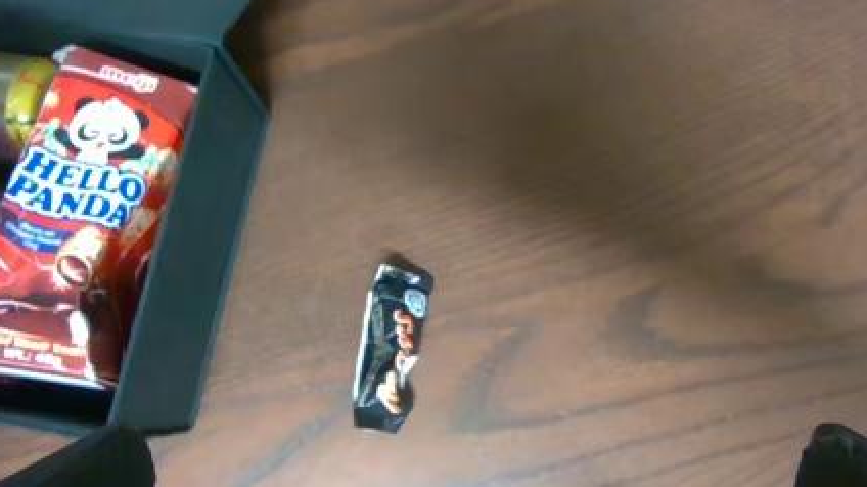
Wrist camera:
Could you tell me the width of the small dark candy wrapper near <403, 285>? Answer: about 0.031m
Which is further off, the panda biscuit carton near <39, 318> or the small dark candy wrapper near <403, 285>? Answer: the small dark candy wrapper
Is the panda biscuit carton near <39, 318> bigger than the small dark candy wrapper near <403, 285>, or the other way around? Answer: the panda biscuit carton
